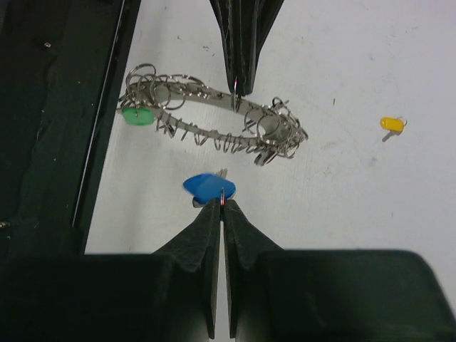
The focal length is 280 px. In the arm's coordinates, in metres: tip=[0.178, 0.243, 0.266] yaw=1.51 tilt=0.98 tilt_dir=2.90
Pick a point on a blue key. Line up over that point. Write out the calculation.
Blue key: pixel (206, 185)
Where the gripper would land: (174, 198)
Offset right in the picture ~ -0.006 m (as if seen from straight overhead; perspective puts the point's pixel right of the landing spot)
Offset up in the picture ~ 0.011 m
Picture right, in the arm's axes = (cos(yaw), sin(yaw)) = (cos(1.51), sin(1.51)) = (0.061, 0.998)
Picture up, in the arm's axes = (-sin(yaw), cos(yaw)) = (-0.998, 0.061)
Move = offset right * picture right + offset up * picture up = -0.006 * (0.061, 0.998) + 0.011 * (-0.998, 0.061) = (-0.011, -0.005) m
New position = tip + move = (0.178, 0.243) + (-0.011, -0.005) = (0.167, 0.238) m
Distance to move = sqrt((-0.011)**2 + (-0.005)**2) = 0.012 m
Already lined up (within 0.02 m)? 0.012 < 0.02, so yes
